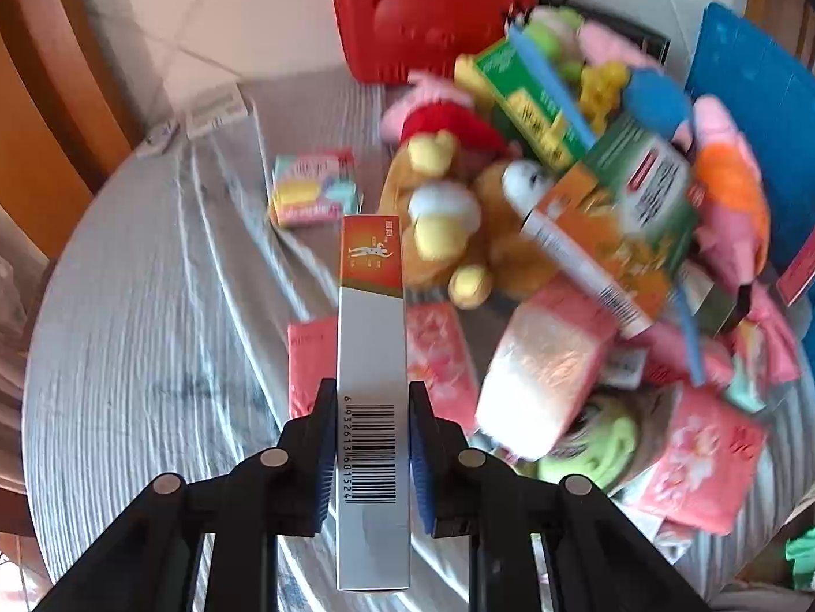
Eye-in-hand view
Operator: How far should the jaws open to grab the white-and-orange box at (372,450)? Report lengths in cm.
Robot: 2 centimeters wide.
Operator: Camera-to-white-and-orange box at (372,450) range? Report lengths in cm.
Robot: Somewhere near 10 centimeters.
